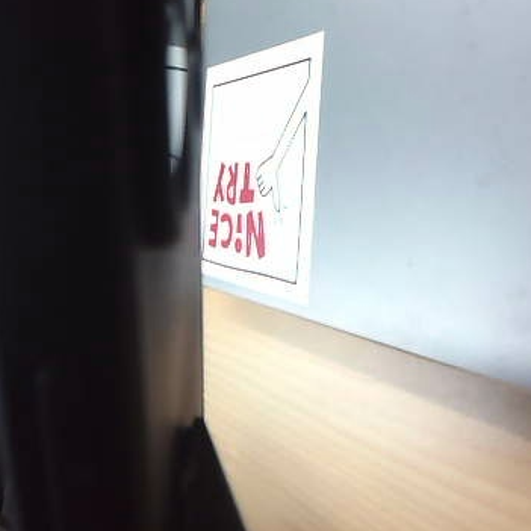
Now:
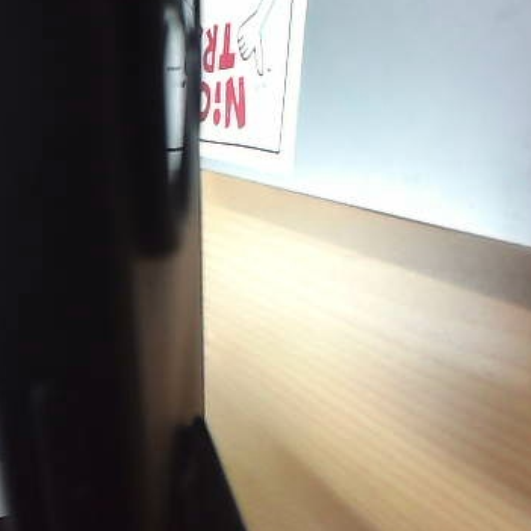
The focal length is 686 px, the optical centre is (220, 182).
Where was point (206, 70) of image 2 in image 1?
[228, 202]
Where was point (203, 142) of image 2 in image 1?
[226, 268]
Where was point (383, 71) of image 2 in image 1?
[385, 220]
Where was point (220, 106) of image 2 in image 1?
[241, 236]
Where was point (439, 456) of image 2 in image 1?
out of view
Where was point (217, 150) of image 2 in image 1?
[238, 276]
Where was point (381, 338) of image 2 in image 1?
[397, 461]
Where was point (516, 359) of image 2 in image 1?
[519, 486]
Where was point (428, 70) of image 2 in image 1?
[424, 222]
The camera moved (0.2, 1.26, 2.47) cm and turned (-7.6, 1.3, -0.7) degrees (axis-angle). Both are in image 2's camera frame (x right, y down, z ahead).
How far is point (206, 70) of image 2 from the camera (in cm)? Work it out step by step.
Match in image 1: (228, 202)
Lens distortion: small
With the camera's turn undone = (228, 202) rotated by (7.6, -1.3, 0.7) degrees = (213, 111)
Shift in y = 111 - 70 = 41 px
Pixels from centre = 111 - 182 = -71 px
Depth = (focal length * move down - pixels from centre * move ahead) / shift = (686 * 1.26 - (-71) * 2.47) / 41 = (864.36 - (-175.37)) / 41 = 1039.73 / 41 = 25.4 cm
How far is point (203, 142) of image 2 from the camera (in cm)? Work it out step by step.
Match in image 1: (226, 268)
Lens distortion: small
With the camera's turn undone = (226, 268) rotated by (7.6, -1.3, 0.7) degrees = (210, 177)
Shift in y = 177 - 142 = 35 px
Pixels from centre = 177 - 182 = -5 px
Depth = (focal length * move down - pixels from centre * move ahead) / shift = (686 * 1.26 - (-5) * 2.47) / 35 = (864.36 - (-12.35)) / 35 = 876.71 / 35 = 25.0 cm
